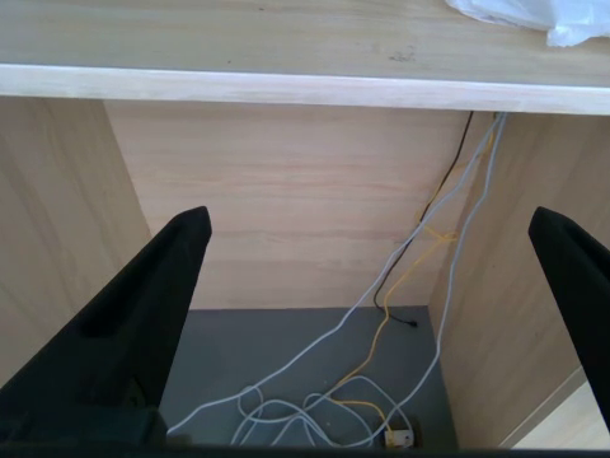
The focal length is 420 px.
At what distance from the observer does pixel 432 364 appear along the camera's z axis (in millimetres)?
1099

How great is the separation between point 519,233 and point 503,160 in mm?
145

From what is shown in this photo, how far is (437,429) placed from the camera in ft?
3.31

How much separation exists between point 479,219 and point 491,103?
65.3 centimetres

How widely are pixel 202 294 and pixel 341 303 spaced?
388mm

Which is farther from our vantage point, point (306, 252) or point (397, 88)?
point (306, 252)

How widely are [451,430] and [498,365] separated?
0.32 meters

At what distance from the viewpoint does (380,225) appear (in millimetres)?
995

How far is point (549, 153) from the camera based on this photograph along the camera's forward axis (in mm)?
632

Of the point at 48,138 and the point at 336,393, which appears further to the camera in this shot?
the point at 336,393

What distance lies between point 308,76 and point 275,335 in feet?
3.21

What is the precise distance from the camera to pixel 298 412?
1030mm

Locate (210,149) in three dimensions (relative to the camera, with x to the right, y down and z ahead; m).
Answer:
(-0.188, -0.156, 0.856)

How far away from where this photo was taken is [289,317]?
1187 millimetres

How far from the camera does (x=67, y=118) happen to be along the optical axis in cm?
68.3

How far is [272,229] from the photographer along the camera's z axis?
101.4 cm

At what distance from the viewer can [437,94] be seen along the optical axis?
26.8cm

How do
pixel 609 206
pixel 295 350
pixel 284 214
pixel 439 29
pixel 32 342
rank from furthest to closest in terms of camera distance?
pixel 295 350
pixel 284 214
pixel 32 342
pixel 609 206
pixel 439 29

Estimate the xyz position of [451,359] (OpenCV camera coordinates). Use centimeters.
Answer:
(37.1, 33.3, 103.2)

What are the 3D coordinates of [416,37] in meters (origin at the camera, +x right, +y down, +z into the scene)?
(0.077, -0.132, 0.287)

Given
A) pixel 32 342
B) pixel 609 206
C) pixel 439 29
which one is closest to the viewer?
pixel 439 29

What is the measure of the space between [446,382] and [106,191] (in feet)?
2.98

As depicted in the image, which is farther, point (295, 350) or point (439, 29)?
point (295, 350)
